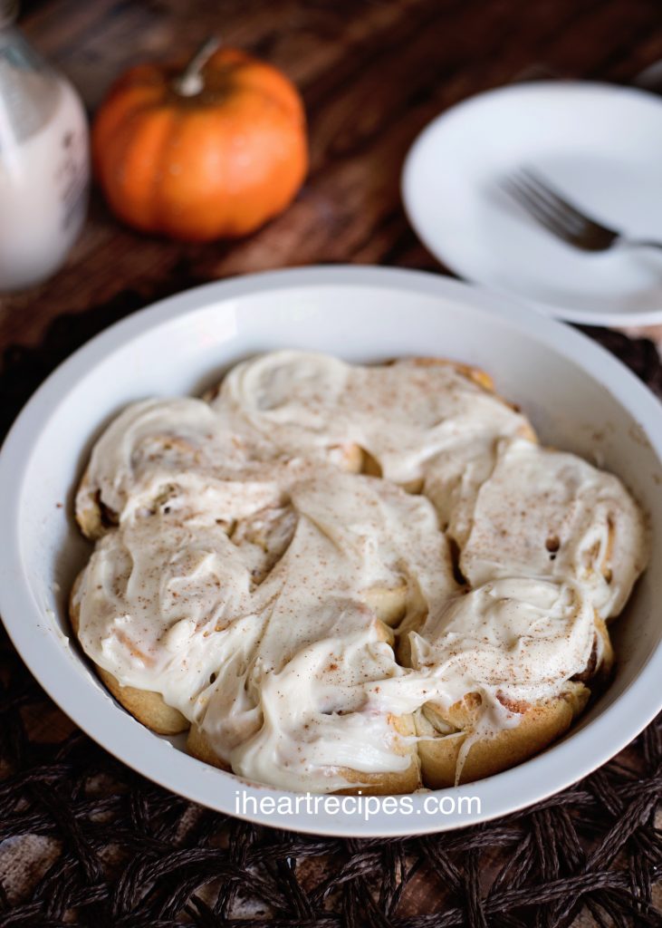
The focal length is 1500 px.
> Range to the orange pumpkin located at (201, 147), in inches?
Maybe 27.5 in.
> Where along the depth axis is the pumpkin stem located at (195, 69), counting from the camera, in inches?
Estimated at 27.6 in.
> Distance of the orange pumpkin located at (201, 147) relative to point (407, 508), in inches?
Straight line: 8.6 in.
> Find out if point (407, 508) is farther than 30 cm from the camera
Yes.
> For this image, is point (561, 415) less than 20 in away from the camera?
No.
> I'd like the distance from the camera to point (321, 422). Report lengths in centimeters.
Its depth is about 60.8 cm.
